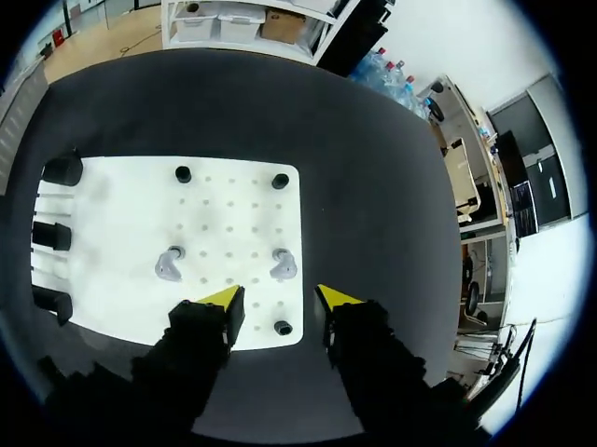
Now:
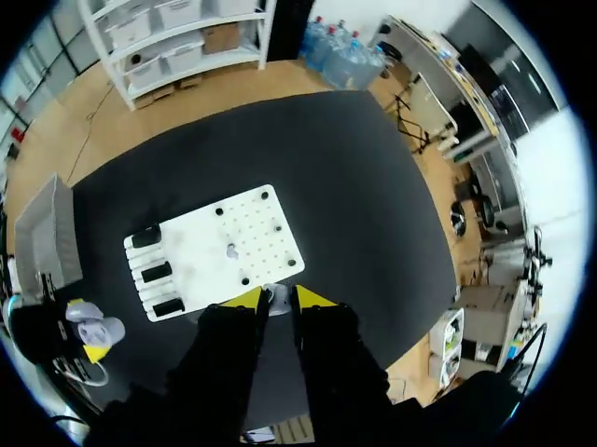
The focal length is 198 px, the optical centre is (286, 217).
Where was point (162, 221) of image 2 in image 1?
[97, 155]
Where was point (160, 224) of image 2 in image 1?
[87, 159]
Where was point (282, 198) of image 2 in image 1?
[305, 200]
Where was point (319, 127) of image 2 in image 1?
[381, 129]
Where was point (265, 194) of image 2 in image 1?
[282, 178]
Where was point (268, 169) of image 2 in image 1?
[299, 143]
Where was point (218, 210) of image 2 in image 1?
[182, 171]
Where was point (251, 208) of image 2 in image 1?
[245, 193]
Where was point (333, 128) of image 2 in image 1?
[395, 140]
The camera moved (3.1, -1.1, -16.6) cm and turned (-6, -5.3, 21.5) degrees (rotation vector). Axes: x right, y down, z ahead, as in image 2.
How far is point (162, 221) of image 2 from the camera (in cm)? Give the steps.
Same point in image 1: (97, 155)
Lens distortion: too large to triangulate
Depth ≈ 29.9 cm
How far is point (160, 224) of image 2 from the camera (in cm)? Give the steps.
Same point in image 1: (87, 159)
Lens distortion: too large to triangulate
Depth ≈ 29.1 cm
